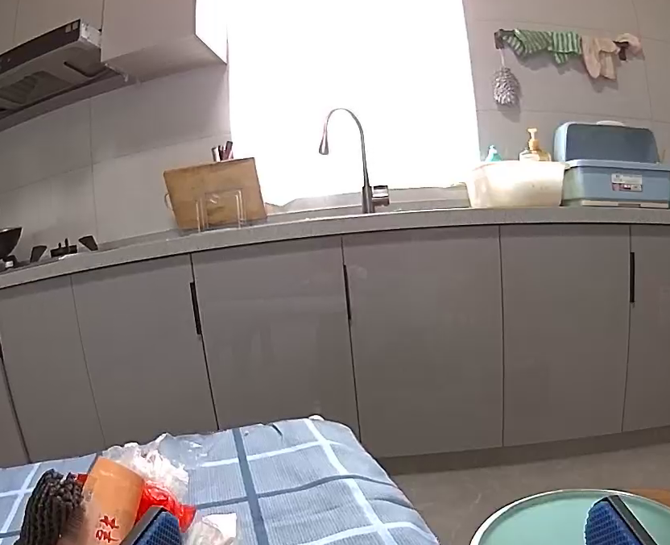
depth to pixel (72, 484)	31 cm
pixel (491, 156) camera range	170 cm
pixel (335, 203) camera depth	186 cm
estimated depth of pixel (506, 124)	178 cm
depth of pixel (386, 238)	131 cm
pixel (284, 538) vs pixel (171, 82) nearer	pixel (284, 538)
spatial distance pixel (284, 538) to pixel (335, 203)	154 cm
